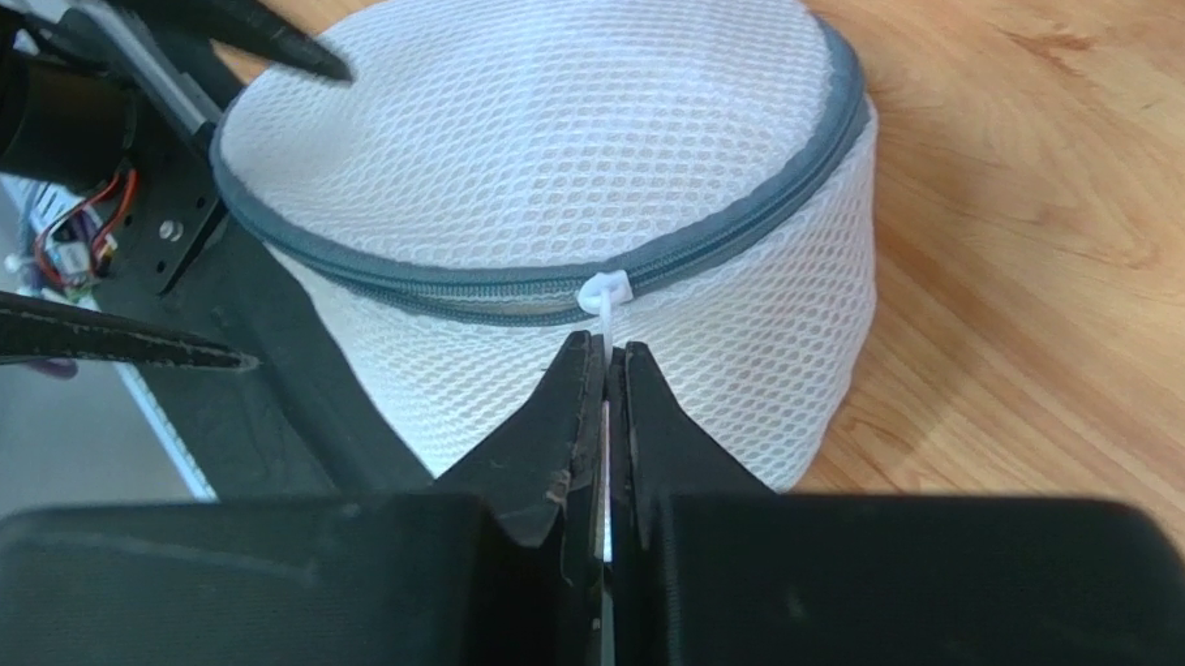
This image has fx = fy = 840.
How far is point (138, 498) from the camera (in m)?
0.415
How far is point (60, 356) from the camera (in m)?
0.142
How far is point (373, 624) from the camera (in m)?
0.032
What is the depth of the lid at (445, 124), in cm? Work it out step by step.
True span ≈ 15.8 cm
Edge pixels: (215, 148), (860, 83)
Span in the image = √((860 − 215)² + (148 − 83)²) = 648 px
Distance = focal length × true span ÷ span in the image = 840 × 15.8 ÷ 648 = 20.5 cm
